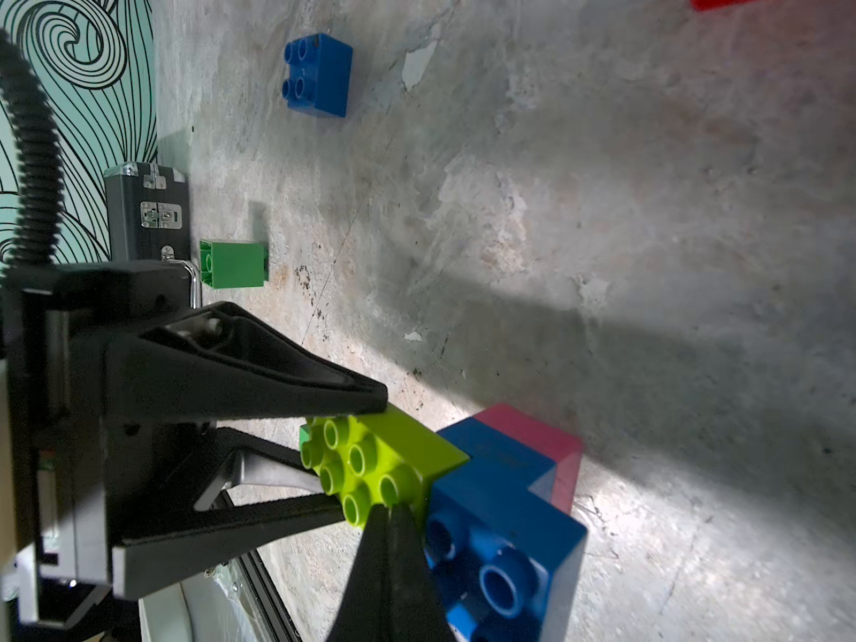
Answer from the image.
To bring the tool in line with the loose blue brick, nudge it left.
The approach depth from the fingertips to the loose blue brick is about 155 millimetres.
